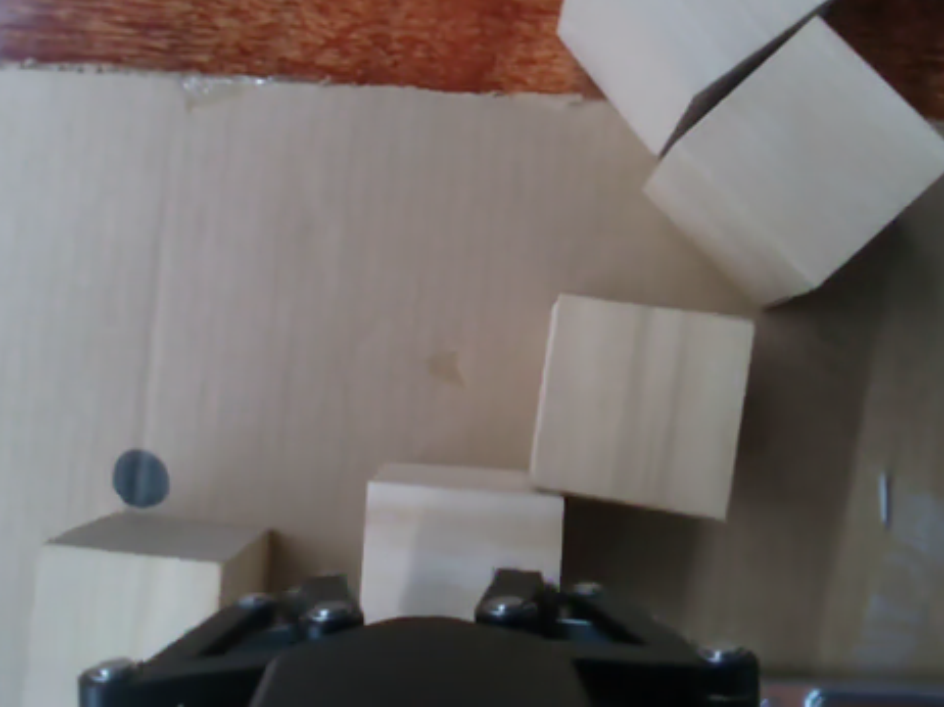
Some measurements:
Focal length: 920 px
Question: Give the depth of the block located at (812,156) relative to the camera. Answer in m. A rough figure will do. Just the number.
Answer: 0.28

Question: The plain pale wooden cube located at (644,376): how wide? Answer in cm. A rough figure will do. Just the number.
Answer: 6

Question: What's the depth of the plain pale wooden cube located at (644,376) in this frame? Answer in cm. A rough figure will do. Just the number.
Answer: 28

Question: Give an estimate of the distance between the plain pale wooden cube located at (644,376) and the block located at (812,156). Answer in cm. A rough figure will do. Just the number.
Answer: 8

